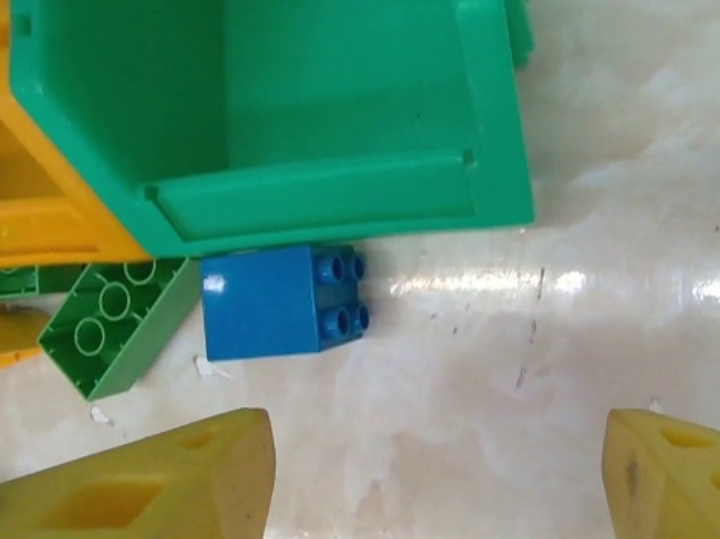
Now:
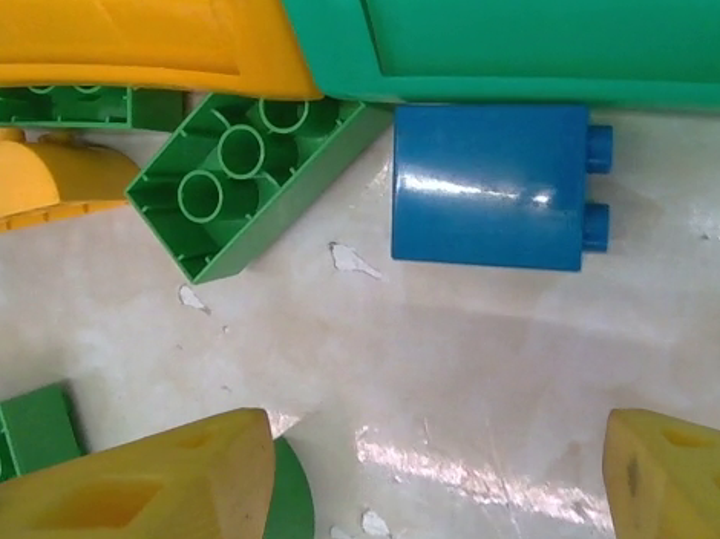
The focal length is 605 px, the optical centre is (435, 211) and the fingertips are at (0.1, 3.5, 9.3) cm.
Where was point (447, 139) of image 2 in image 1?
[233, 276]
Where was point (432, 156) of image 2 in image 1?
[225, 289]
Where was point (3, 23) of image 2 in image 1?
out of view
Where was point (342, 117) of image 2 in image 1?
[177, 268]
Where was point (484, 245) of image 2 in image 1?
[265, 343]
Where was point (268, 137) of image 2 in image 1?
[134, 288]
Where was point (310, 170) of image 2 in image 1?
[160, 308]
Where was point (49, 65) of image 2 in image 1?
out of view
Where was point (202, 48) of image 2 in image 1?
[72, 237]
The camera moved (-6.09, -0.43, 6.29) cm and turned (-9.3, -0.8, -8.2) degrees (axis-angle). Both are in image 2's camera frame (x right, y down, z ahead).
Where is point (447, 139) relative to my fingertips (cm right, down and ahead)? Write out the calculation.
In image 1: (233, 276)
Lens distortion: small
Without the rotation = (233, 276) rotated by (9.3, 0.8, 8.2) degrees = (242, 149)
Parallax in x = 242 - 447 = -205 px
Pixels from centre = 242 - 435 = -193 px
Depth = (focal length * move right - pixels from centre * move ahead) / parallax = (605 * (-6.09) - (-193) * 6.29) / (-205) = (-3684.45 - (-1213.97)) / (-205) = -2470.48 / (-205) = 12.1 cm
Right of the camera = (x - centre x) * depth / focal length = (447 - 435) * 12.1 / 605 = 0.2 cm
Down from the camera = (y - centre y) * depth / focal length = (139 - 211) * 12.1 / 605 = -1.4 cm
Offset = (right, down, depth) - fingertips = (0.2, -1.4, 12.1) - (0.1, 3.5, 9.3) = (0.1, -4.9, 2.8) cm
Would closing now pinch that exact spot? no
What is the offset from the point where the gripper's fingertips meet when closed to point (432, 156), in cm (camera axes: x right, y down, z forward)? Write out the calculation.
In image 1: (225, 289)
Lens distortion: small
Without the rotation = (225, 289) rotated by (9.3, 0.8, 8.2) degrees = (233, 161)
Parallax in x = 233 - 432 = -199 px
Pixels from centre = 233 - 435 = -202 px
Depth = (focal length * move right - pixels from centre * move ahead) / parallax = (605 * (-6.09) - (-202) * 6.29) / (-199) = (-3684.45 - (-1270.58)) / (-199) = -2413.87 / (-199) = 12.1 cm
Right of the camera = (x - centre x) * depth / focal length = (432 - 435) * 12.1 / 605 = -0.1 cm
Down from the camera = (y - centre y) * depth / focal length = (156 - 211) * 12.1 / 605 = -1.1 cm
Offset = (right, down, depth) - fingertips = (-0.1, -1.1, 12.1) - (0.1, 3.5, 9.3) = (-0.2, -4.6, 2.8) cm
Would closing now pinch that exact spot? no
